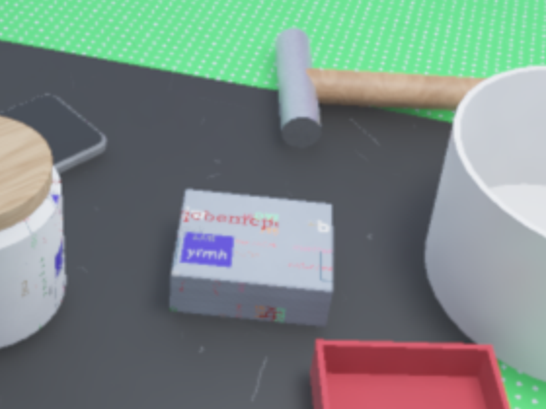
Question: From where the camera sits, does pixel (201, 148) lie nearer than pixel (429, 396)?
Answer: Nope.

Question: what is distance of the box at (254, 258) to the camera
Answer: About 525 mm.

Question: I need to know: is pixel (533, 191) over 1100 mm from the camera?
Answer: Nope.

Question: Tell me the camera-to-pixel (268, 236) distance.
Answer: About 538 mm.

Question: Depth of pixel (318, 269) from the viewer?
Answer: About 523 mm.

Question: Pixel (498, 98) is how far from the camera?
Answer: About 574 mm.

